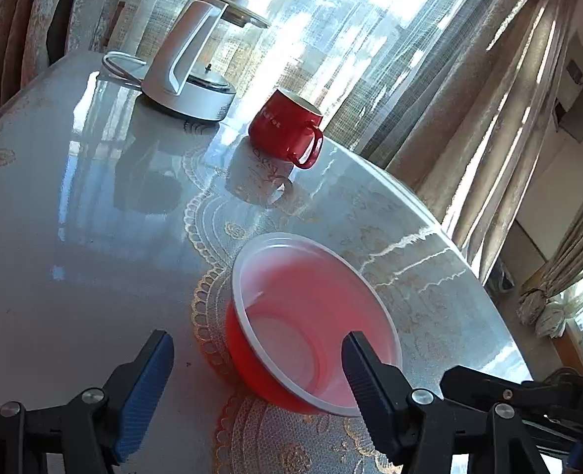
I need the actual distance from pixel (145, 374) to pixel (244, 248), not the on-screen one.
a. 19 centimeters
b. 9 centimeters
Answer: b.
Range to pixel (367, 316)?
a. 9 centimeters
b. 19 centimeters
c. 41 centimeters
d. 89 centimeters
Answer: b.
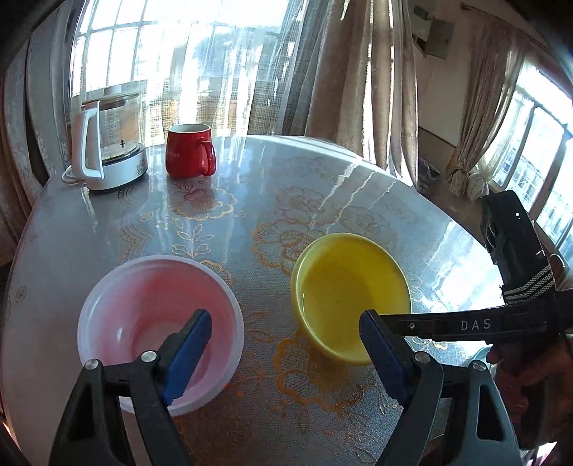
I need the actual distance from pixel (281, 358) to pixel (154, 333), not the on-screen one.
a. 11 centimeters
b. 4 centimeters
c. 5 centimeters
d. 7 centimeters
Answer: a.
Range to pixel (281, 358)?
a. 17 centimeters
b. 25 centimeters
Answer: a.
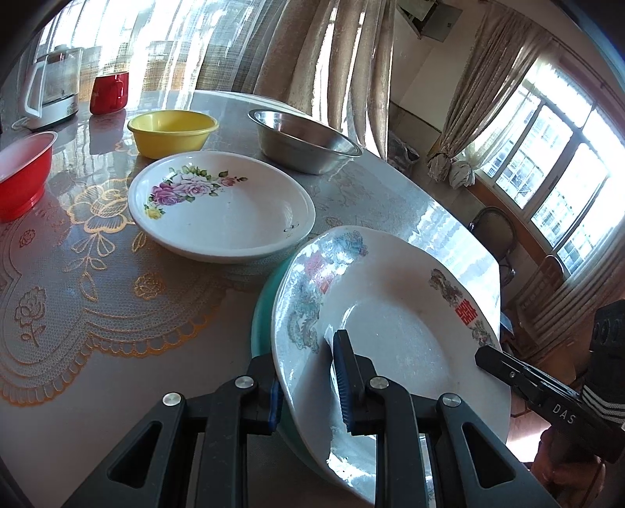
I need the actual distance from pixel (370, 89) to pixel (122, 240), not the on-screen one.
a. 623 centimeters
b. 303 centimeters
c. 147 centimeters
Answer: c.
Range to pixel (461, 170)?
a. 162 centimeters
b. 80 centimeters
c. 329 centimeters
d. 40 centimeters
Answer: a.
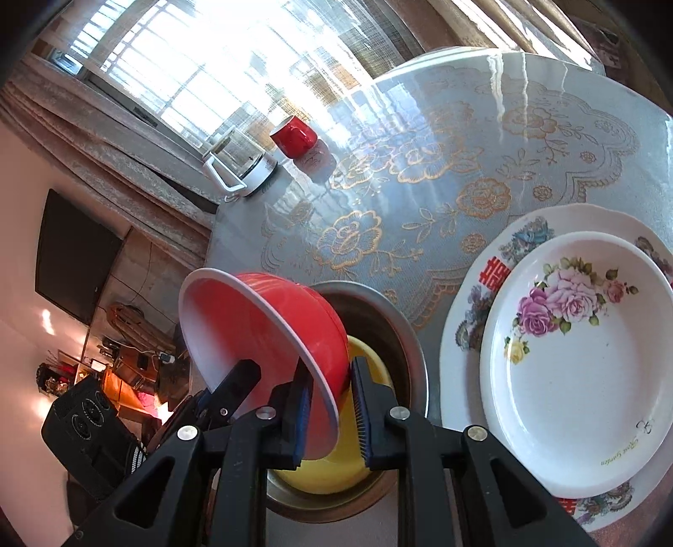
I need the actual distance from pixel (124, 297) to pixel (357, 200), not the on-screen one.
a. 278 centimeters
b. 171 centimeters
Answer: b.
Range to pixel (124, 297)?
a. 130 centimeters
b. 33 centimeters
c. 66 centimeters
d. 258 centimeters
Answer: a.
